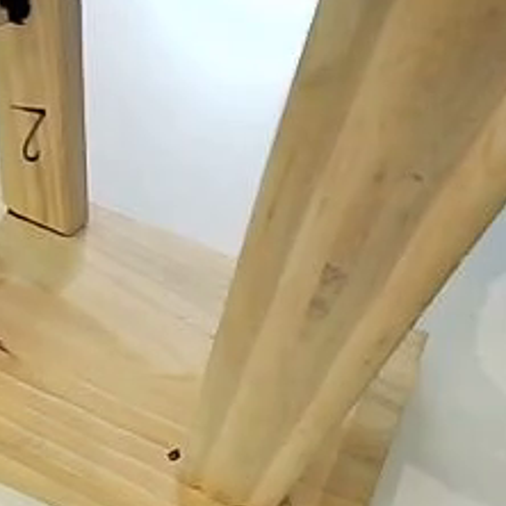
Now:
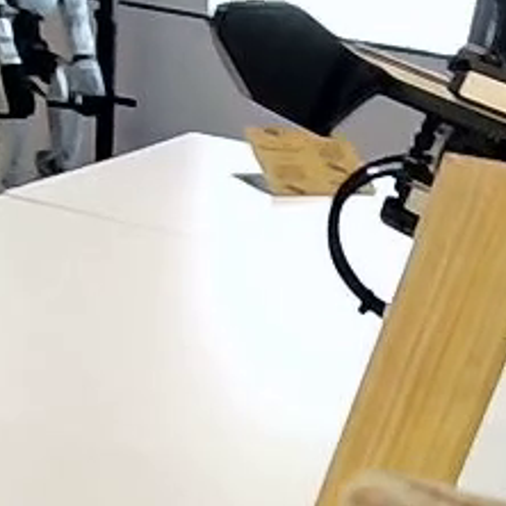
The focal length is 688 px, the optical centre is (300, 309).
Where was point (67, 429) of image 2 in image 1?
hidden
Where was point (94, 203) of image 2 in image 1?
out of view
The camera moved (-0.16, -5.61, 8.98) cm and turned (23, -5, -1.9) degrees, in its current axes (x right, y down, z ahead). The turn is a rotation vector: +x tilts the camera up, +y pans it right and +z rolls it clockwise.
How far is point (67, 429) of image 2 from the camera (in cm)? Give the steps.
Same point in image 1: hidden, so can't triangulate
Depth ≈ 43.7 cm
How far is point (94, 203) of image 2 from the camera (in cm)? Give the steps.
Same point in image 1: out of view, so can't triangulate
Depth ≈ 86.0 cm
